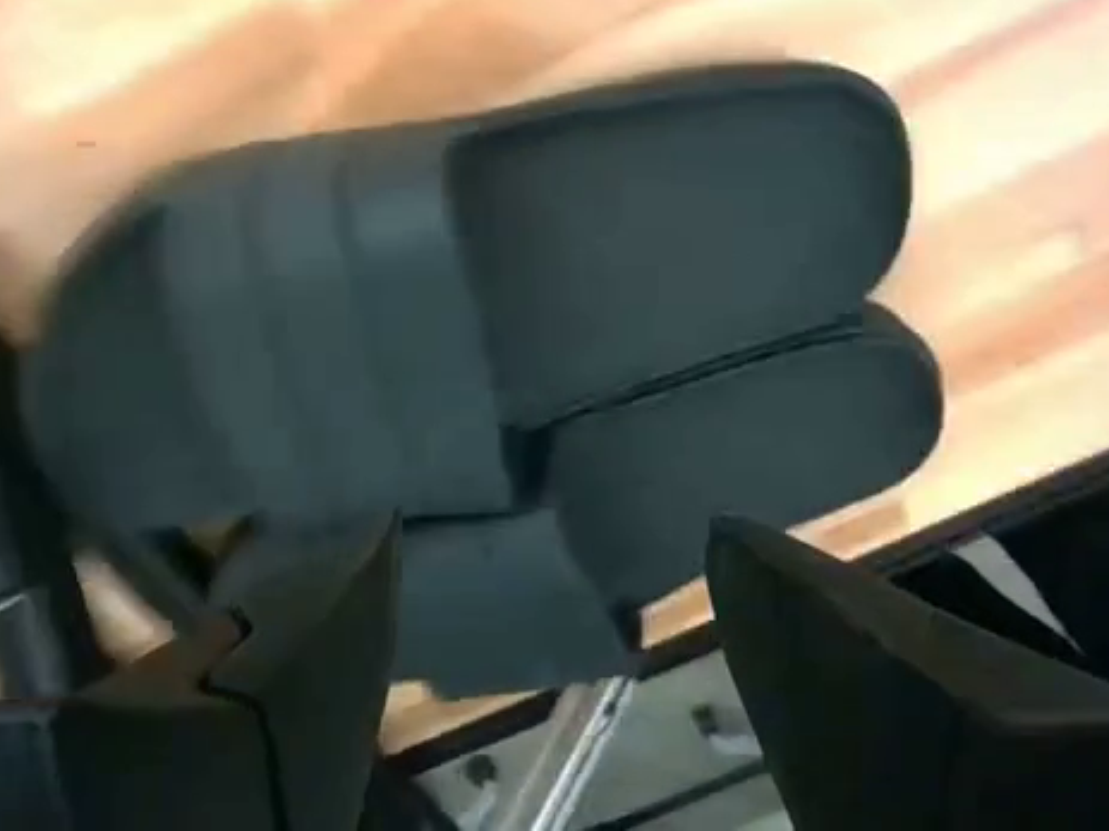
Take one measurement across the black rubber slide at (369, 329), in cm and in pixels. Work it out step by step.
Real size ~ 25.2 cm
Opposite edges: (28, 388), (899, 238)
Size in the image = sqrt((899 - 28)**2 + (388 - 238)**2) = 884 px
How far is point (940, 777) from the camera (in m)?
0.061
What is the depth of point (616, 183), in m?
0.213
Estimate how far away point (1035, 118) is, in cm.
24.1
